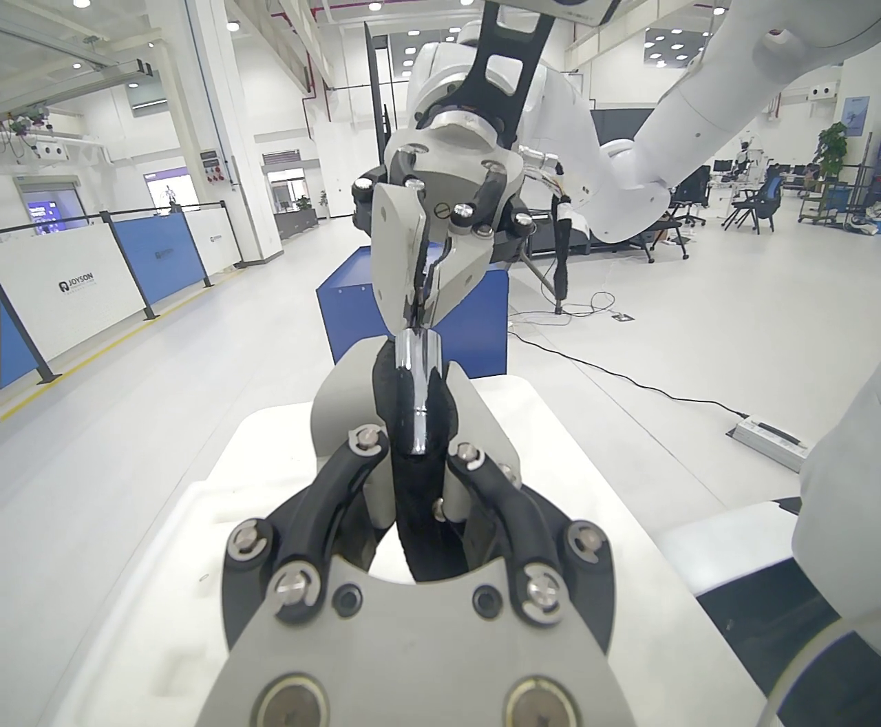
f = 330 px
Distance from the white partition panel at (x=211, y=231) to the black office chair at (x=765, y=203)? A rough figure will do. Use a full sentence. The estimated distance from the white partition panel at (x=211, y=231) to the black office chair at (x=765, y=203) is 8.28 meters.
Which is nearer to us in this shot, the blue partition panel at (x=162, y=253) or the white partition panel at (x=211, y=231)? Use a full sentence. Comparing the blue partition panel at (x=162, y=253) and the white partition panel at (x=211, y=231), the smaller distance from the camera belongs to the blue partition panel.
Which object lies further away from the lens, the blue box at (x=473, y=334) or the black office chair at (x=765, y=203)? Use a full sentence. Comparing the black office chair at (x=765, y=203) and the blue box at (x=473, y=334), the more distant object is the black office chair.
